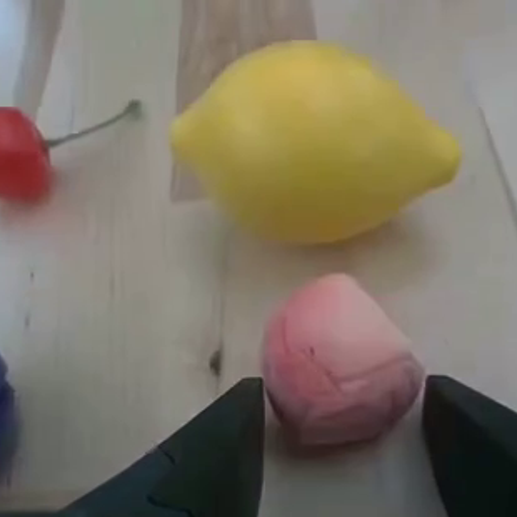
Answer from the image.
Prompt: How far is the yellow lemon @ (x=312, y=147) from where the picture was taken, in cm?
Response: 10.9 cm.

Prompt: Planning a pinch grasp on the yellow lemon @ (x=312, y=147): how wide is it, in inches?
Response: 1.8 in.

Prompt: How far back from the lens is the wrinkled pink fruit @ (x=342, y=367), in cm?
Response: 10.0 cm.

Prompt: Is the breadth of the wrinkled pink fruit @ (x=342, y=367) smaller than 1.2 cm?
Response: No.

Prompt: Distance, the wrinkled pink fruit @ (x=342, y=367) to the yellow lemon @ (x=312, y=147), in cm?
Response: 4.4 cm.

